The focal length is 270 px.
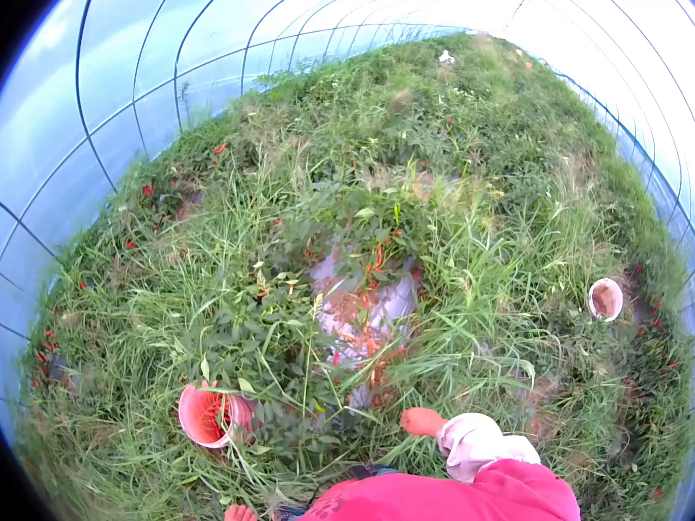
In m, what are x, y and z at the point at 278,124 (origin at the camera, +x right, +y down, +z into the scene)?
(-0.582, -1.091, 1.912)

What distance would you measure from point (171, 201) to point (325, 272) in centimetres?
148.3

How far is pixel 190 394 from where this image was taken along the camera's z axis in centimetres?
88.6

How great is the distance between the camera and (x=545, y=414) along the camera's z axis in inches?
39.75

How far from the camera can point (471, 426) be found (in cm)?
42.6

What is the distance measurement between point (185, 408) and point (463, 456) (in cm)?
109.5

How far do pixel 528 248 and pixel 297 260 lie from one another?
1.41 m

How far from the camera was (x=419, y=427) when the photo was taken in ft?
1.67

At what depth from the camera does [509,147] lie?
6.675 ft

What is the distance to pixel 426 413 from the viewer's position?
1.745 feet

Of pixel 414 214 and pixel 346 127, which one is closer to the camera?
pixel 414 214

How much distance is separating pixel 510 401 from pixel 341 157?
6.431 ft

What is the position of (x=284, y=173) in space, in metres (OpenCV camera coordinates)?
(-0.447, -0.603, 1.760)

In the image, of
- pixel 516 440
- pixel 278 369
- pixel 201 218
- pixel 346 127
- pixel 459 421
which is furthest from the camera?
pixel 346 127

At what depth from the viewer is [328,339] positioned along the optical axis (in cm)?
111.3

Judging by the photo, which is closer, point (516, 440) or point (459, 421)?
point (516, 440)

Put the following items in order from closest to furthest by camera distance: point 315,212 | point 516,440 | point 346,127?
point 516,440 → point 315,212 → point 346,127

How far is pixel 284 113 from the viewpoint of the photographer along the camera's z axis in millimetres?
2064

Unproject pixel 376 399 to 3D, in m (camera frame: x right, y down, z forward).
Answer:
(0.136, 0.715, 1.238)

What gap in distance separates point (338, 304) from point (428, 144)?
4.680 ft

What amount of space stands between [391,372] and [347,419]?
332 mm

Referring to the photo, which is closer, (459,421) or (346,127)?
(459,421)

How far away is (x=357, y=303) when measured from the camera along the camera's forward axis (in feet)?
4.88
